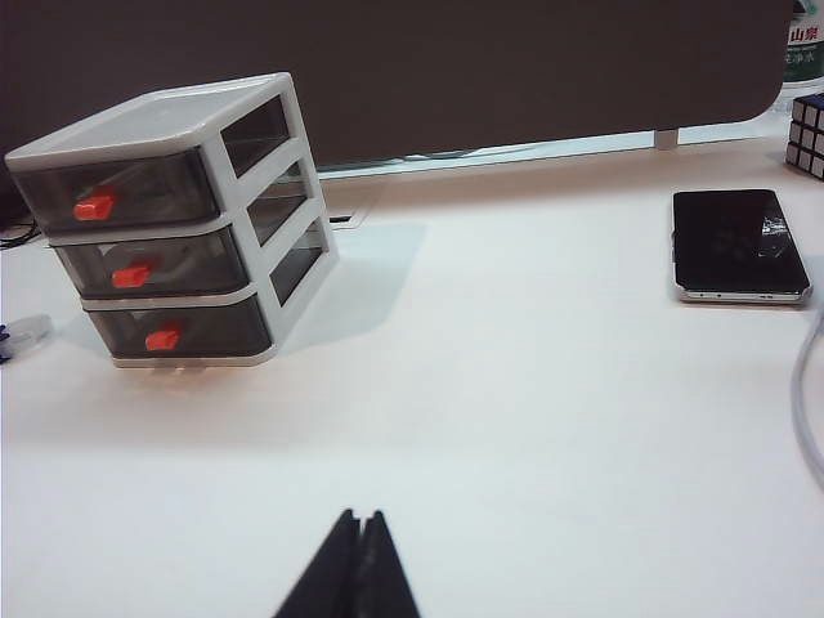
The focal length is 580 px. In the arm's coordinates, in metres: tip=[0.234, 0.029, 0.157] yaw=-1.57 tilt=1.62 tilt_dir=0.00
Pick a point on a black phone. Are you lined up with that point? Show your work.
Black phone: at (739, 245)
Where the gripper would land if lowered straight down: below the image
Error right in the image ≈ 0.209 m
Error up in the image ≈ 0.318 m
Image right, in the arm's axes = (cos(yaw), sin(yaw)) = (cos(-1.57), sin(-1.57)) = (0.001, -1.000)
Image up, in the arm's axes = (-sin(yaw), cos(yaw)) = (1.000, 0.001)
Move = error right × image right + error up × image up = 0.209 × (0.001, -1.000) + 0.318 × (1.000, 0.001) = (0.318, -0.209) m
Target = tip + move = (0.234, 0.029) + (0.318, -0.209) = (0.552, -0.180) m
Distance to move = √(0.318² + (-0.209)²) = 0.381 m
Lined up (within 0.02 m)? 0.381 ≥ 0.02, so no
